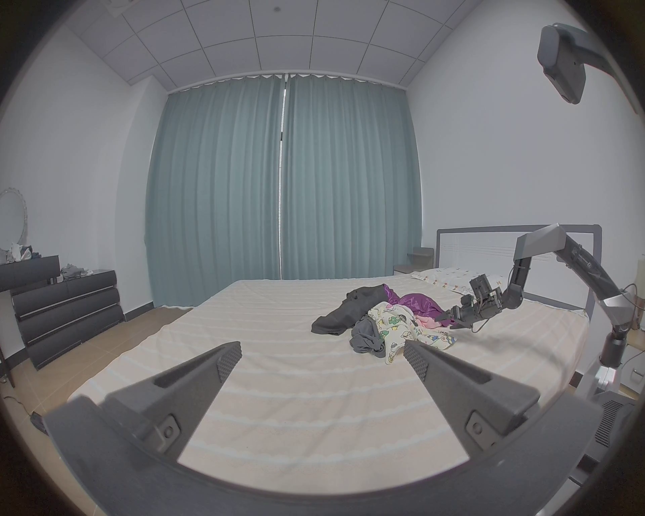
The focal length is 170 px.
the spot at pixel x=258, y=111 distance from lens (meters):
1.5
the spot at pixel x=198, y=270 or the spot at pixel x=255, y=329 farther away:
spot at pixel x=198, y=270
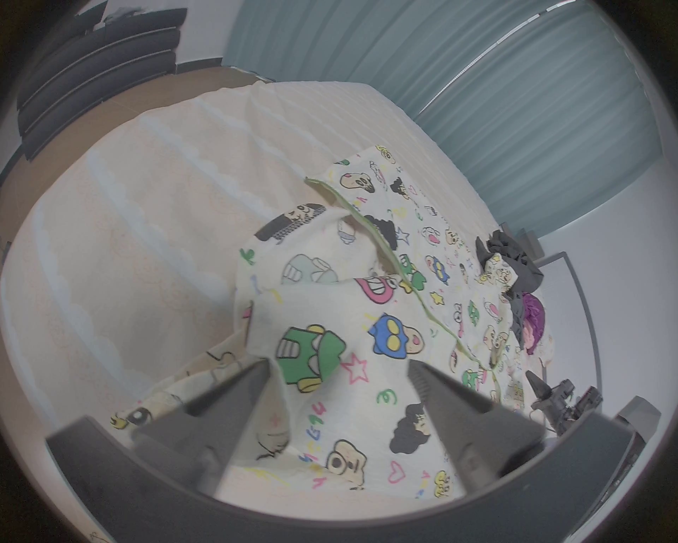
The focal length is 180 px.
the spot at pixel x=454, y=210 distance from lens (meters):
0.4
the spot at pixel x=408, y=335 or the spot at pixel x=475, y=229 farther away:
spot at pixel x=475, y=229
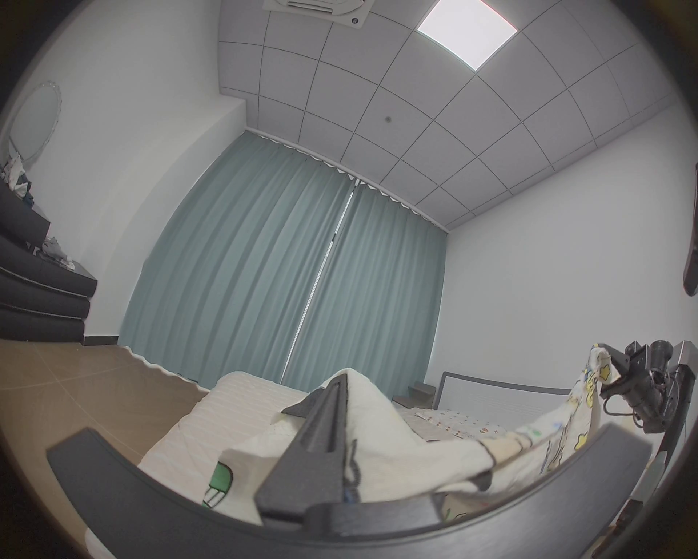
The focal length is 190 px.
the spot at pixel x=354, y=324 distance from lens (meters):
1.9
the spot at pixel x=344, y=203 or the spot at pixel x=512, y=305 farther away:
spot at pixel x=344, y=203
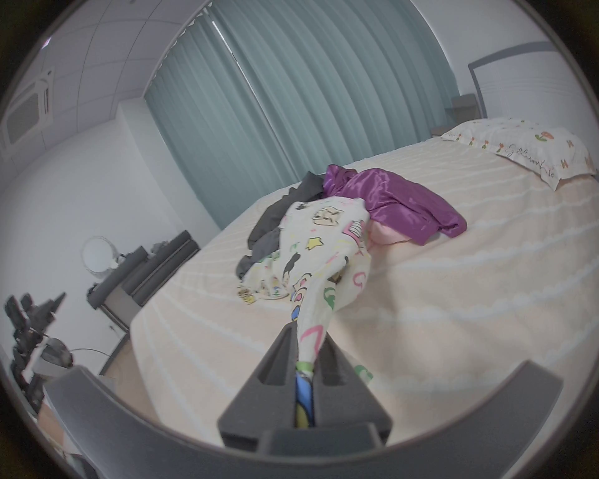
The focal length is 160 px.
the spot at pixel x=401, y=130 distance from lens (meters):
1.0
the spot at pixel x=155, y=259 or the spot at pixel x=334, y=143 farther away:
spot at pixel x=155, y=259
